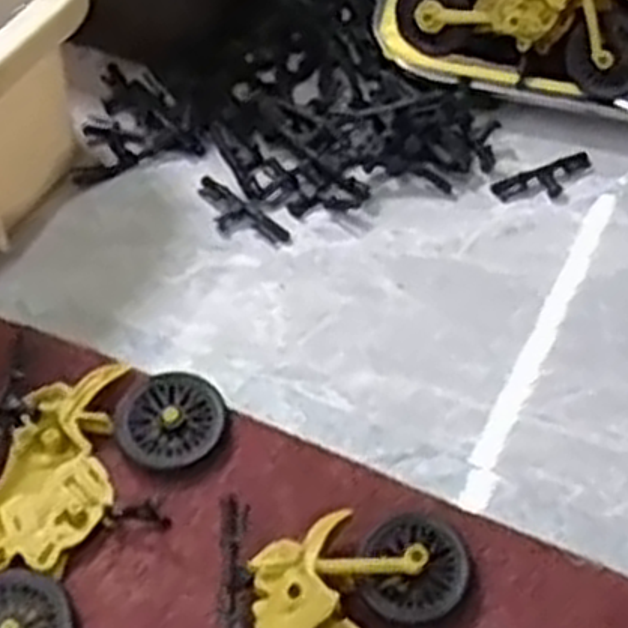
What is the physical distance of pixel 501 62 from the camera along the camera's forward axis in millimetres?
531

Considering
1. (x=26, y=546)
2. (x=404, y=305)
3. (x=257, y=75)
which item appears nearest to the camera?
(x=26, y=546)

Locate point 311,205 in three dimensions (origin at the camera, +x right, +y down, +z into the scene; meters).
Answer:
(-0.001, -0.047, 0.508)

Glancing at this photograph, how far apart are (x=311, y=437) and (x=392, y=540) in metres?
0.06

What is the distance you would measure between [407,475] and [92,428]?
0.367 ft

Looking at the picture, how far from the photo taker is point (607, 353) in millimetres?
461

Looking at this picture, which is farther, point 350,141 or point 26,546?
point 350,141

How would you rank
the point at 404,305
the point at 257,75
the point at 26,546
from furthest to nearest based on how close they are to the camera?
the point at 257,75
the point at 404,305
the point at 26,546

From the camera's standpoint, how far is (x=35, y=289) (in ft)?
1.60

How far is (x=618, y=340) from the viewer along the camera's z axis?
46.5cm

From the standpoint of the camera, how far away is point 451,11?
51.9 cm

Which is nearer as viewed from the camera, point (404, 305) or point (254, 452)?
point (254, 452)

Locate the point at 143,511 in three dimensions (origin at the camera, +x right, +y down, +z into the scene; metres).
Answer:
(-0.057, 0.066, 0.420)

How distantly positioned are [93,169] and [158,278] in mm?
65

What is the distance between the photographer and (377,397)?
45.3 centimetres

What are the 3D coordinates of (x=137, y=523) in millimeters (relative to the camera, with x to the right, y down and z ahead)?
(-58, 70, 418)

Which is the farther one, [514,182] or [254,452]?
[514,182]

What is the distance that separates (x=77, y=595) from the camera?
40.4 centimetres

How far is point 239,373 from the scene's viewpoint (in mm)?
462

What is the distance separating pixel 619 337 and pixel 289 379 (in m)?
0.13

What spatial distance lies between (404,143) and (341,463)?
0.16 meters

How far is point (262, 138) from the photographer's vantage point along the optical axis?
52.2 cm
